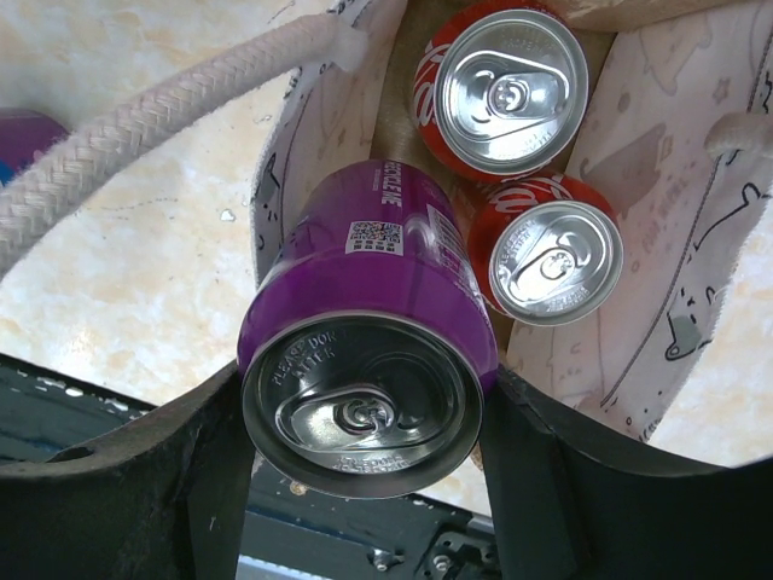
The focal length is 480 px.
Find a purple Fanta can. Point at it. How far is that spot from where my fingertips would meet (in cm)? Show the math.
Where the fingertips would meet: at (374, 358), depth ≈ 14.9 cm
Purple Fanta can: at (368, 347), depth ≈ 10.0 cm
Forward = object depth - fingertip depth = 10.0 - 14.9 = -4.9 cm
Right of the fingertips ≈ 0.0 cm
Down from the fingertips ≈ -0.9 cm
Total distance = sqrt(forward^2 + right^2 + down^2) = sqrt((-4.9)^2 + 0.0^2 + (-0.9)^2) = 5.0 cm
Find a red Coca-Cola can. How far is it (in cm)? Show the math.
Position in the image: (500, 81)
Opposite edges: (439, 29), (560, 150)
Span in the image = sqrt((560 - 439)^2 + (150 - 29)^2) = 171 px
Actual span ≈ 6.2 cm
Depth = focal length * actual span / span in the image = 480 * 6.2 / 171 = 17.4 cm
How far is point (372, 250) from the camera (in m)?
0.11
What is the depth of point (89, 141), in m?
0.08
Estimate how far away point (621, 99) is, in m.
0.24
